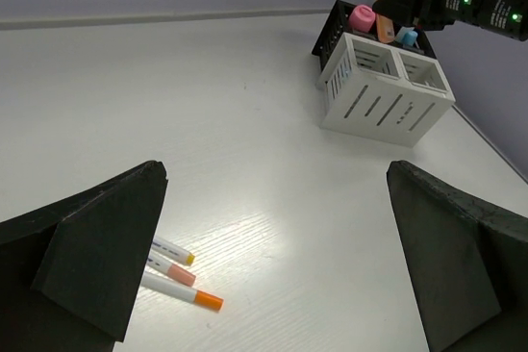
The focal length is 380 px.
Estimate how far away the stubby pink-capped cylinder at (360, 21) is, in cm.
66.9
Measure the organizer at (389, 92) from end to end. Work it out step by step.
Actual span ≈ 22.2 cm
Opposite edges: (321, 75), (443, 113)
Apparent span = √((443 - 321)² + (113 - 75)²) = 128 px
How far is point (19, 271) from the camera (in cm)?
7.3
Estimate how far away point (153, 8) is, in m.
0.715
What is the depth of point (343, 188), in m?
0.576
